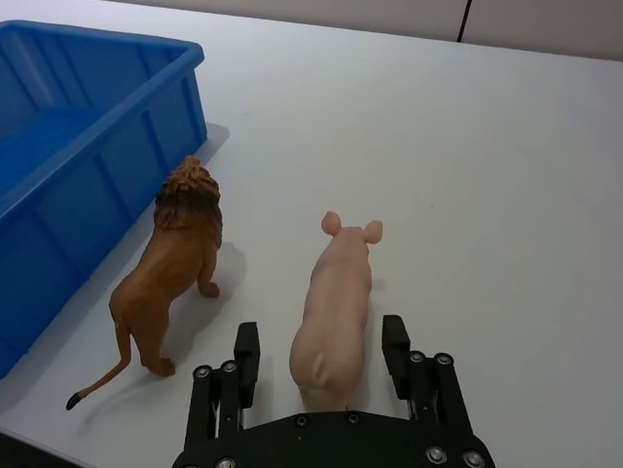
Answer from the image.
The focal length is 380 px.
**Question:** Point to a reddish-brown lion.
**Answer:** (x=176, y=274)

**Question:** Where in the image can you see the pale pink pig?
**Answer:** (x=336, y=303)

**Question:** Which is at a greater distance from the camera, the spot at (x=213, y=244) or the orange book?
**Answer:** Orange book not found

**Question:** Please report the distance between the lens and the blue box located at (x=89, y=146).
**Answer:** 19.4 centimetres

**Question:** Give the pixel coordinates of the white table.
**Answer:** (x=487, y=146)

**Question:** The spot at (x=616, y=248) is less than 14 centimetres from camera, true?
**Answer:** No

